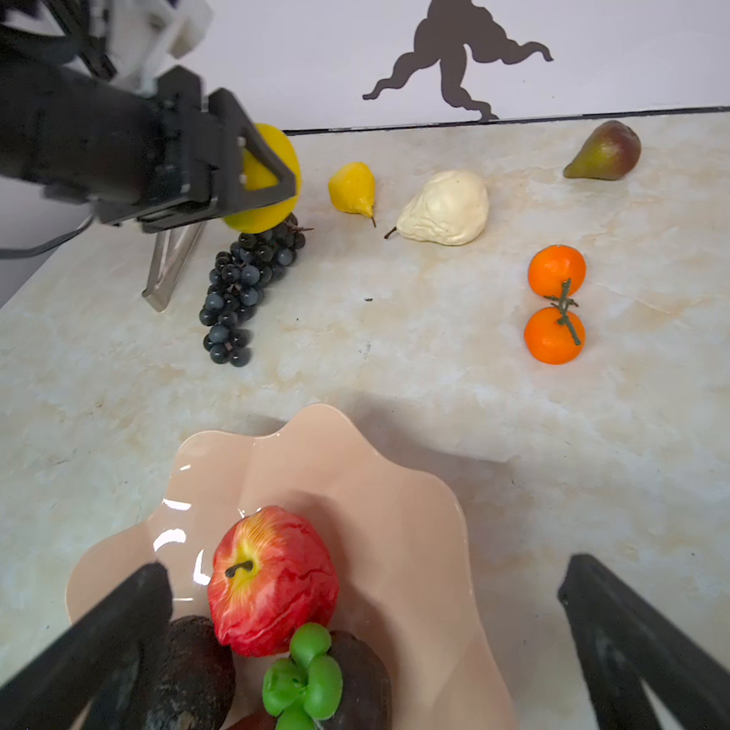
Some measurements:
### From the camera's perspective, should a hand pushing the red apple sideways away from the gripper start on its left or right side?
right

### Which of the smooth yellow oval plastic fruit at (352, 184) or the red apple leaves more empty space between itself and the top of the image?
the red apple

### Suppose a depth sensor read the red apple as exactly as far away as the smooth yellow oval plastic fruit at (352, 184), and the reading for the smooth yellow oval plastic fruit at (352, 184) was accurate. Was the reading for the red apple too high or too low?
too high

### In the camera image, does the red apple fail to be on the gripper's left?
no

